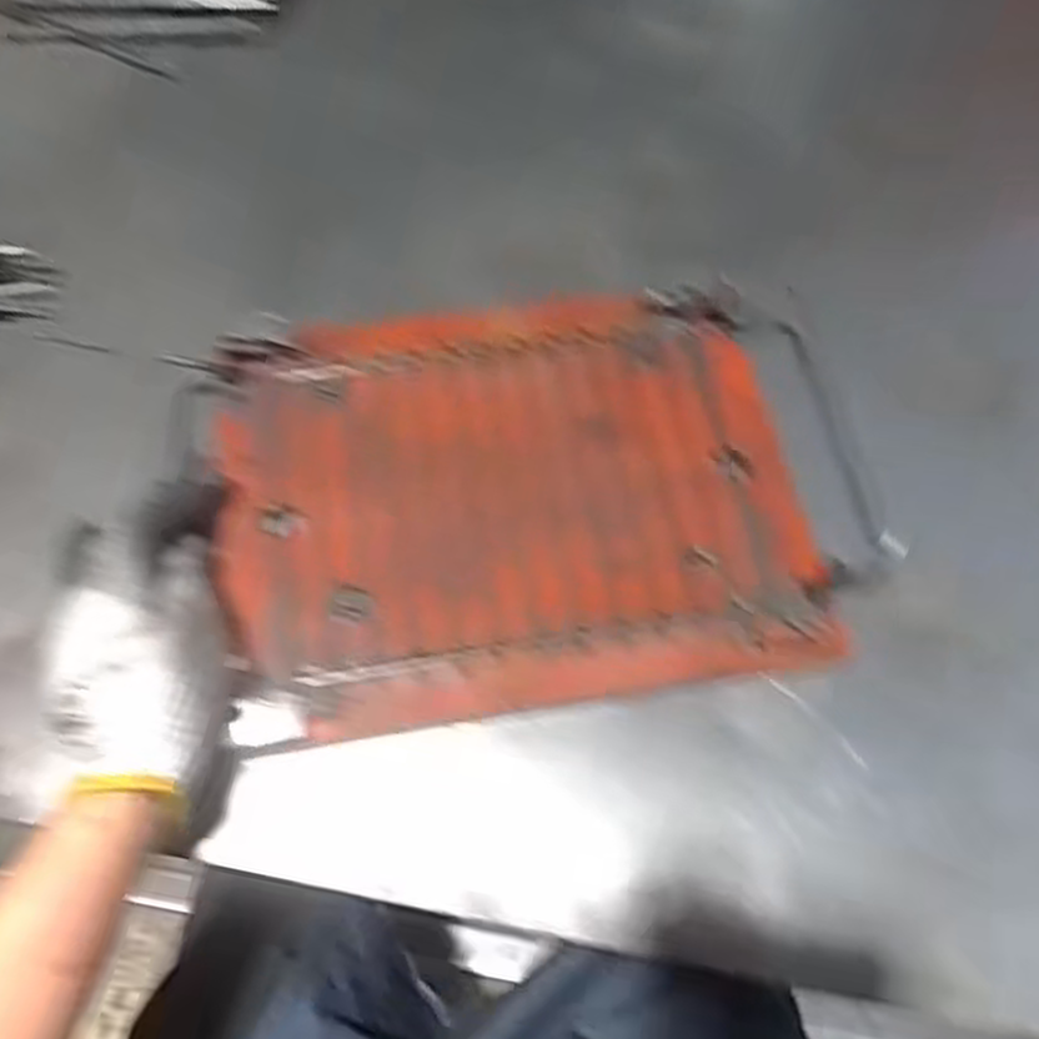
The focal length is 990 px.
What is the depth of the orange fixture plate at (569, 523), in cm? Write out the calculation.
Opposite edges: (214, 551), (786, 461)
Real size: about 30.9 cm
Apparent size = sqrt((786 - 214)^2 + (551 - 461)^2) = 579 px
Distance from the camera = focal length * real size / apparent size = 990 * 30.9 / 579 = 52.8 cm
